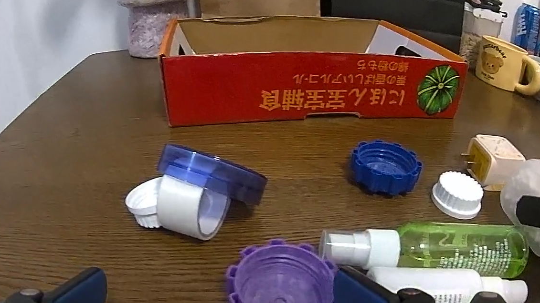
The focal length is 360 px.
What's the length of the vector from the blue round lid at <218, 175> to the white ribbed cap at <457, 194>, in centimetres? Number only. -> 16.8
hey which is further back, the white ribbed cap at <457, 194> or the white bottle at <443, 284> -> white ribbed cap
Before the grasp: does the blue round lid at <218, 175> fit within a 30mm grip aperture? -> yes
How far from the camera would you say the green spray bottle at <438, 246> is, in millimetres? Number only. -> 158
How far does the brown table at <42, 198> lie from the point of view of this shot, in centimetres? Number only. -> 25.2
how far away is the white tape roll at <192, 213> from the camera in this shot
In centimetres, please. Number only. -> 18.6
